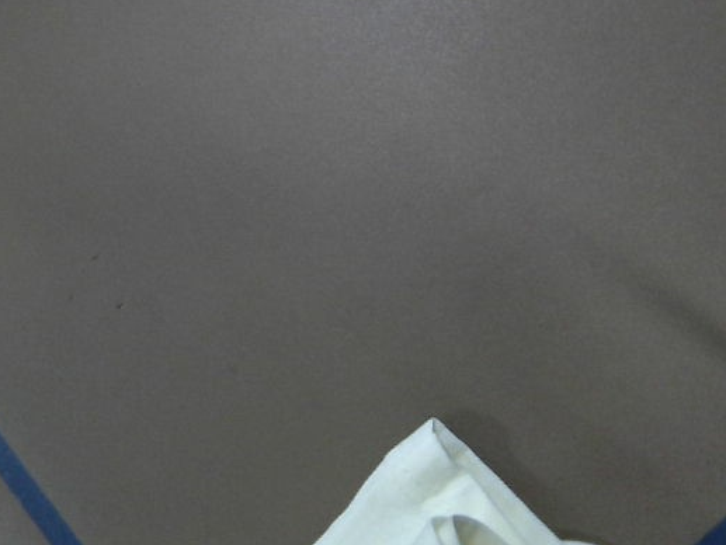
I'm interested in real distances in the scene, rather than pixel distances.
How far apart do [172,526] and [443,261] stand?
13.0 centimetres

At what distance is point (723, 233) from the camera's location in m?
0.193

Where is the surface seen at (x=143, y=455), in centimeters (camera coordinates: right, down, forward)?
(-7.8, 6.5, 23.0)

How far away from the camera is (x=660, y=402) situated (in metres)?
0.193

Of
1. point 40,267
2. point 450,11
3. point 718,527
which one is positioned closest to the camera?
point 718,527

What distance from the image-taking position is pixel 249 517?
0.219 metres

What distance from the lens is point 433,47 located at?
0.709ft

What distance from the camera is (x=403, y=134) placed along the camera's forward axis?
21.7 centimetres

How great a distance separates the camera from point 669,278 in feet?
0.640

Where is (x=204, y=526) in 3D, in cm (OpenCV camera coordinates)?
(-5.4, 8.6, 22.3)

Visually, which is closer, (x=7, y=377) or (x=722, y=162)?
(x=722, y=162)

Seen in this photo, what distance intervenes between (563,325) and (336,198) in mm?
84

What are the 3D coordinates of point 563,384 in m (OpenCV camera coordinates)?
(0.061, 0.034, 0.200)

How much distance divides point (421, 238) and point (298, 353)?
2.24 inches

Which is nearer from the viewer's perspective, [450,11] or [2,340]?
[450,11]

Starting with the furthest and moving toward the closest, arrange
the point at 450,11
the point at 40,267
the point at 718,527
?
the point at 40,267, the point at 450,11, the point at 718,527

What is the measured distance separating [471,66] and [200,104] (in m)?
0.098

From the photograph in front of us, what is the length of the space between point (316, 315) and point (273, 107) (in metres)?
0.075

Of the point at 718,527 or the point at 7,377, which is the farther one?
the point at 7,377

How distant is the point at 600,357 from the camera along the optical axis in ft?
0.650

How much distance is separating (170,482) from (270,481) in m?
0.037

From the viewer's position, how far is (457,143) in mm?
212

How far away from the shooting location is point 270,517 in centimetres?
21.7
